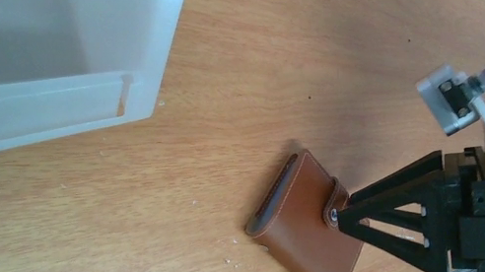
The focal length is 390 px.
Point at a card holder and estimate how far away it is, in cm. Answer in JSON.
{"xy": [294, 223], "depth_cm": 26.9}
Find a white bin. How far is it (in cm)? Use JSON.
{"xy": [75, 16], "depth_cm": 18.1}
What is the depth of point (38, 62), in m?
0.173
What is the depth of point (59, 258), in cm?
18.0
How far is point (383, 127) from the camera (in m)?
0.385
